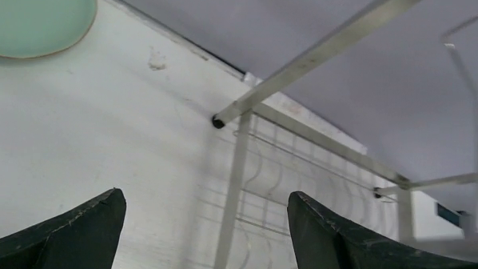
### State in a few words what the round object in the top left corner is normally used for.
serving or holding food

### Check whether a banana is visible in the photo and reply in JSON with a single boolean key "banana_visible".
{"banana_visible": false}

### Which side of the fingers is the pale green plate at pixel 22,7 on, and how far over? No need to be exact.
left 237 mm

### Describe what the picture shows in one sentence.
A pale green plate, partly cut off at the top left, lies on a scuffed white surface beside a metal rack with thin wires, with two black gripper fingers at the bottom edge.

